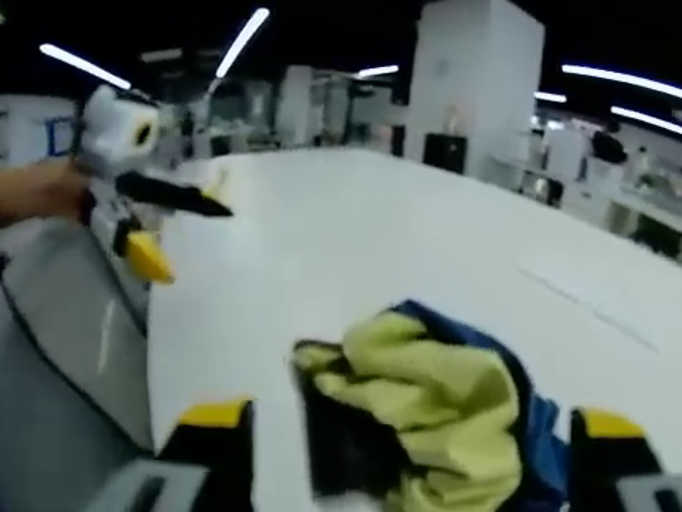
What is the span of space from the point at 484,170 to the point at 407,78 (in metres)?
1.426

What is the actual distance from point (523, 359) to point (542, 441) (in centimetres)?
14.2

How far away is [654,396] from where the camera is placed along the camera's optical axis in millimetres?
194

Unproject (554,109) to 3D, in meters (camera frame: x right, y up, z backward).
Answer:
(3.861, 2.874, -4.429)

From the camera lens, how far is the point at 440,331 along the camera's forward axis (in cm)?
22.4

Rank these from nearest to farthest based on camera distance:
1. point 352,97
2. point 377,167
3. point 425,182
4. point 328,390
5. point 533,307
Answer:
1. point 328,390
2. point 533,307
3. point 425,182
4. point 377,167
5. point 352,97

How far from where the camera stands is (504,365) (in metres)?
0.166

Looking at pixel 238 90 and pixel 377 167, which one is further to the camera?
pixel 238 90

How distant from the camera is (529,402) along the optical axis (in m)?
0.155

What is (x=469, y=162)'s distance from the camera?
2.606 meters

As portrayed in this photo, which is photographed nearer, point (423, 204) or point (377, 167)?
point (423, 204)

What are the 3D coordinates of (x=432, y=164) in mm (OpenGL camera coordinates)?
(833, 867, -2762)

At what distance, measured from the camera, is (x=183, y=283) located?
1.403ft

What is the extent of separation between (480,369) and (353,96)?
6.427 m

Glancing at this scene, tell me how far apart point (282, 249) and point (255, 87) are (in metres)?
5.784

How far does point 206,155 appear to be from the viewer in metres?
4.681

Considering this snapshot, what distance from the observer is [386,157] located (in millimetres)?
1714

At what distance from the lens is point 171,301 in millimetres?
386

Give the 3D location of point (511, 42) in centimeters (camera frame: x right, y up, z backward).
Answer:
(153.6, 215.4, -221.6)

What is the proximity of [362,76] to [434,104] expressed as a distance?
343.0 centimetres

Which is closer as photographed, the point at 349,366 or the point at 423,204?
the point at 349,366

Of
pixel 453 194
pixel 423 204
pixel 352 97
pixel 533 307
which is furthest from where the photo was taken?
pixel 352 97

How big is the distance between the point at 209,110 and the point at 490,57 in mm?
4750
